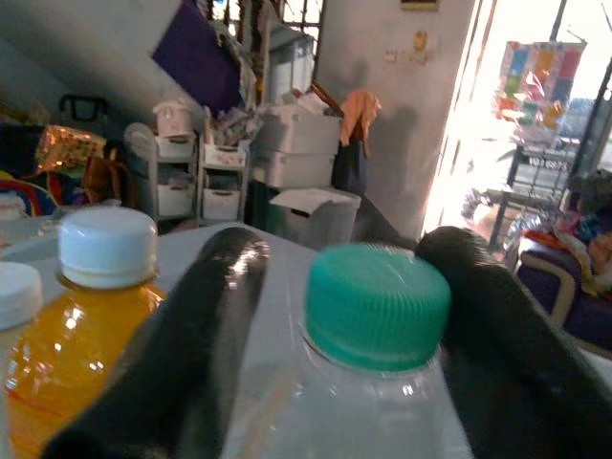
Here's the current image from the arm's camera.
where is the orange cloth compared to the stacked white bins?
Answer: the orange cloth is hanging next to the stacked white bins, on their right.
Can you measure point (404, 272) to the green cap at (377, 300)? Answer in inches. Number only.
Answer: 0.4
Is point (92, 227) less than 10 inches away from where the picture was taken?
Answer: yes
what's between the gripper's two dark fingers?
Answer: a clear bottle with a green cap
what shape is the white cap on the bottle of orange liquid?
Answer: a short, round cylinder
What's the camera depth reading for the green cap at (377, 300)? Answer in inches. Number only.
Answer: 3.0
